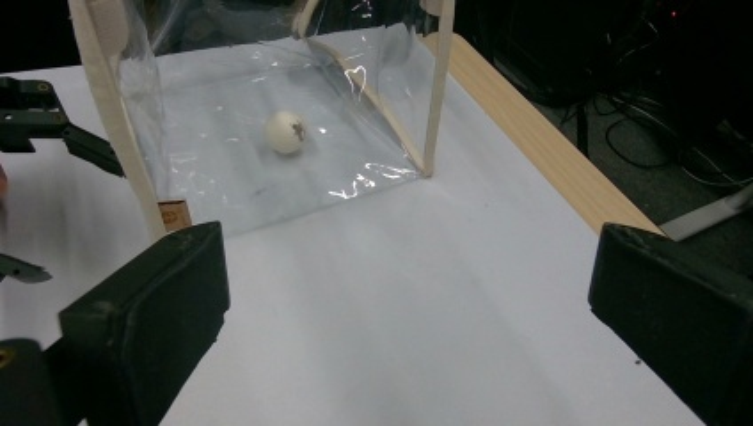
After mirroring the image left-to-right, is the small brown label located at (176, 215) on the right or left side?

Right

Suppose the small brown label located at (176, 215) and a cup placed at the exact middle of the image trade positions. Which way does the cup travel, left or right?

Left

